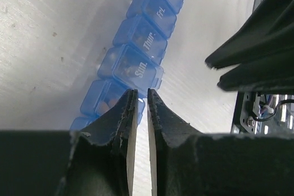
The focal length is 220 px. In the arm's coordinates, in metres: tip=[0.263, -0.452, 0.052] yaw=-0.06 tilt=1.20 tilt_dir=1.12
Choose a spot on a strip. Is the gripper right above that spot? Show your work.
Strip: pixel (142, 33)
Spot straight below the gripper: (113, 94)
Gap right in the image ≈ 0.007 m
Gap up in the image ≈ 0.045 m
Image right, in the arm's axes = (cos(yaw), sin(yaw)) = (cos(-0.06), sin(-0.06)) = (0.998, -0.060)
Image up, in the arm's axes = (-sin(yaw), cos(yaw)) = (0.060, 0.998)
Move = gap right · image right + gap up · image up = 0.007 · (0.998, -0.060) + 0.045 · (0.060, 0.998) = (0.010, 0.044) m
Goal = tip + move = (0.263, -0.452) + (0.010, 0.044) = (0.273, -0.408) m
Distance to move = √(0.010² + 0.044²) = 0.045 m
Lined up (within 0.02 m)? 0.045 ≥ 0.02, so no
